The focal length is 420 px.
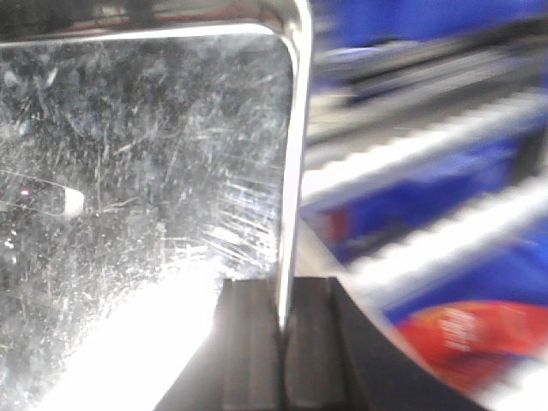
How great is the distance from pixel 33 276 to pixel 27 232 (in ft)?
0.053

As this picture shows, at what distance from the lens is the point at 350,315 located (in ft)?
0.306

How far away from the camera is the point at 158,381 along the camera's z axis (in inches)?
5.76

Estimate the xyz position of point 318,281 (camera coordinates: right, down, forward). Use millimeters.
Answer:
(12, 20, 111)

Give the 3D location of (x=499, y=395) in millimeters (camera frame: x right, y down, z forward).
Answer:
(165, 139, 317)

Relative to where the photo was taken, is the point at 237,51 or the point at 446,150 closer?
the point at 237,51

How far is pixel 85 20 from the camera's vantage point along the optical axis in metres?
0.158

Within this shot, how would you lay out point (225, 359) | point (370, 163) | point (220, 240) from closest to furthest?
point (225, 359), point (220, 240), point (370, 163)

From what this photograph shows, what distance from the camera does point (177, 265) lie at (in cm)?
13.4

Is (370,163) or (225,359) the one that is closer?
(225,359)

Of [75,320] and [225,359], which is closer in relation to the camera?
[225,359]

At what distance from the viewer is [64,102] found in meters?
0.139

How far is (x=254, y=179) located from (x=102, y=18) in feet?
0.296

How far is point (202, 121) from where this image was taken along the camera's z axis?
0.129 meters

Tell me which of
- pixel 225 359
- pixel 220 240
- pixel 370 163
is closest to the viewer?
pixel 225 359

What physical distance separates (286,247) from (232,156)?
0.032 m

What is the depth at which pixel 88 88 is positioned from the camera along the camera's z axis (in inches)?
5.45

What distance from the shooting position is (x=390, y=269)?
1.321ft

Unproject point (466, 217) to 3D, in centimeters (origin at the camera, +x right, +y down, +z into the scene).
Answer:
(20.9, 1.3, 46.6)

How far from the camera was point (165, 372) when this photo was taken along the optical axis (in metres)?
0.144

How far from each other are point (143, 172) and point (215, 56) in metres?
0.046

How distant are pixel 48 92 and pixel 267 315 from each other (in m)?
0.106

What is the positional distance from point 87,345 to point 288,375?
0.088m
